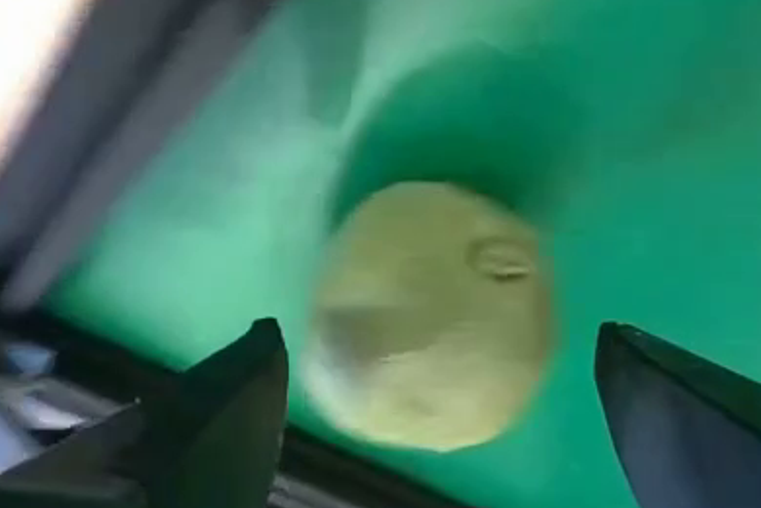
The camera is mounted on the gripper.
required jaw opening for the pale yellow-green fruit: 4 cm
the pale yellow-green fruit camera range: 10 cm
